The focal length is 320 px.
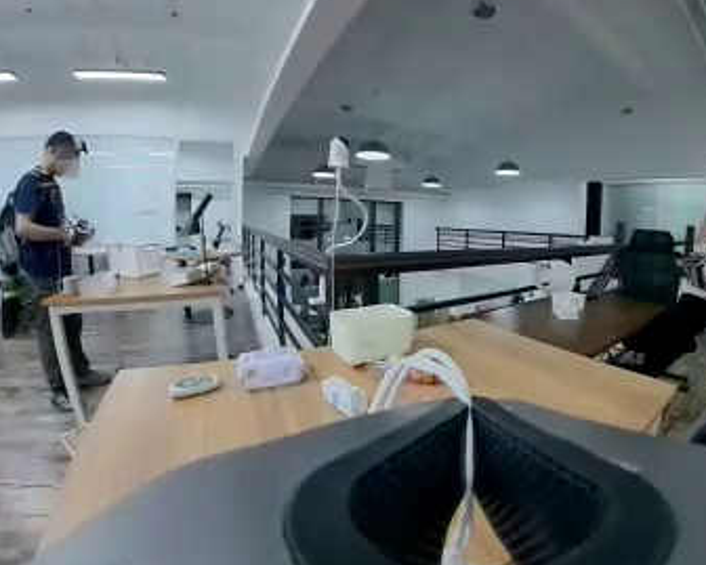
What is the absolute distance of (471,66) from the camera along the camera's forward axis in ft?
10.74

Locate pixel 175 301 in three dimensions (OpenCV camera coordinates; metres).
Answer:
(-0.946, 0.112, 1.721)

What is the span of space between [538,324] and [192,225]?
1.92m

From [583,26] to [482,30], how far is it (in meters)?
1.11

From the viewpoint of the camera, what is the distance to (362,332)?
83.4cm

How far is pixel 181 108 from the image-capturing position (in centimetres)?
454.8

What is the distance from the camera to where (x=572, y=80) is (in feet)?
10.03

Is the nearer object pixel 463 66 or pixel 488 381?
pixel 488 381

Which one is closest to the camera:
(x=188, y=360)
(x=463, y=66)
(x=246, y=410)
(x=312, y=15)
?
(x=246, y=410)

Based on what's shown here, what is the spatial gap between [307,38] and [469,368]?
6.002ft

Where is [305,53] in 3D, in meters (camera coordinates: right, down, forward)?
(-0.370, -1.352, 1.705)

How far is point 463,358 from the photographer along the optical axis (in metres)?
0.87

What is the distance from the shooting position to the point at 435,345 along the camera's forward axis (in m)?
0.97

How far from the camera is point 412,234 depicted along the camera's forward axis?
18.630 ft

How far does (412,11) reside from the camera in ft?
8.16

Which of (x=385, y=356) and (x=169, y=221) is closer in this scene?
(x=385, y=356)

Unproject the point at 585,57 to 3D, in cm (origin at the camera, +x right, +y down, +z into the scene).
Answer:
(259.5, -273.8, 250.9)

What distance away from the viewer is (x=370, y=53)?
3335mm

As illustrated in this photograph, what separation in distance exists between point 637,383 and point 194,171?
5.89m

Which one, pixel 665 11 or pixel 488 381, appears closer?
pixel 488 381

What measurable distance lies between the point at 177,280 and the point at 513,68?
13.853ft

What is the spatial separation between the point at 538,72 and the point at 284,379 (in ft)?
14.81

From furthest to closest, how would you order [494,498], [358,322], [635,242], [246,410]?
[635,242] > [358,322] > [246,410] > [494,498]
